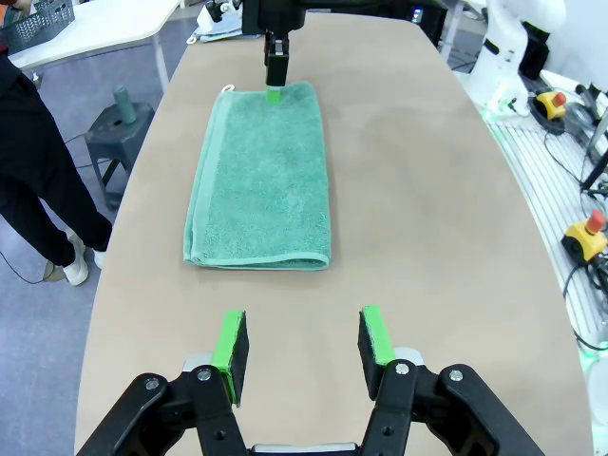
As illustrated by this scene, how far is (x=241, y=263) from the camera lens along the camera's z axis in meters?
0.371

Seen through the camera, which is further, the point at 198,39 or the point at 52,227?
the point at 52,227

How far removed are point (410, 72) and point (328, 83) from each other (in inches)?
7.72

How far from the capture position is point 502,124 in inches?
31.24

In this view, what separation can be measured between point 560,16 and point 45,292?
2058 mm

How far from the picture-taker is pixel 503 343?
1.107 ft

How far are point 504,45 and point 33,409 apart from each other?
2.016m

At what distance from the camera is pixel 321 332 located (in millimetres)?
344

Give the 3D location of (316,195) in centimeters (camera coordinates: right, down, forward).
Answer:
(1.9, -5.0, 42.8)

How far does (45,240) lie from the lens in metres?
1.050

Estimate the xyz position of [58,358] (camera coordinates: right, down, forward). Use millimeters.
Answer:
(-996, 506, 1095)

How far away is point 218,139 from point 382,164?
24.6 cm

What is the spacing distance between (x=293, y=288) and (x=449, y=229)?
0.220 metres

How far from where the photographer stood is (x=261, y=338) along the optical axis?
0.338 metres

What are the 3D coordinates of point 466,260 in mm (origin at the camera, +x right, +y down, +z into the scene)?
(207, 32, 398)

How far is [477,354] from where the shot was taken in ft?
1.087

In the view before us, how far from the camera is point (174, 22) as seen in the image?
2772 mm

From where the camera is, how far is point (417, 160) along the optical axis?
49.2 centimetres

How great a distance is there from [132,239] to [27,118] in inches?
27.33

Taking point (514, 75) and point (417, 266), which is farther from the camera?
point (514, 75)

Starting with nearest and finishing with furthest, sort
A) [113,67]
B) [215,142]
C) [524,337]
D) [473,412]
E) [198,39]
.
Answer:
[473,412]
[524,337]
[215,142]
[198,39]
[113,67]

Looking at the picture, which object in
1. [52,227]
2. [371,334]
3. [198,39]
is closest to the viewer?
[371,334]

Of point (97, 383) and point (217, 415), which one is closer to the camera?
point (217, 415)
